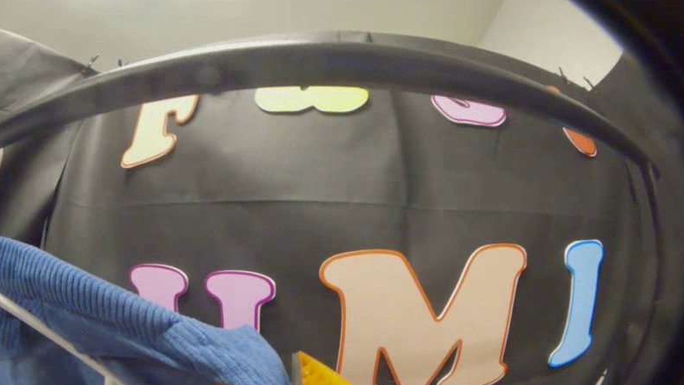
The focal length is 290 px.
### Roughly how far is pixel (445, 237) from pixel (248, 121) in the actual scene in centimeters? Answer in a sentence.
A string stretched from pixel (445, 237) to pixel (248, 121) would measure 45.5 cm.

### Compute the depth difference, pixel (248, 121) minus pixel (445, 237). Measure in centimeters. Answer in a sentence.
The distance from the camera to pixel (248, 121) exceeds that to pixel (445, 237) by 12.2 cm.

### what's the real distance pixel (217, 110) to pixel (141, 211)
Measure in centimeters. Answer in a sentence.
The vector from pixel (217, 110) to pixel (141, 211) has a length of 30.8 cm.

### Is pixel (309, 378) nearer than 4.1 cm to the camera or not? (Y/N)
N.

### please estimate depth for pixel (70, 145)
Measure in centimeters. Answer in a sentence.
The distance between the lens and pixel (70, 145) is 50.7 cm.

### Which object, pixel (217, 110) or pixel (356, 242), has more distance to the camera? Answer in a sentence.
Out of pixel (217, 110) and pixel (356, 242), the one further from the camera is pixel (217, 110).

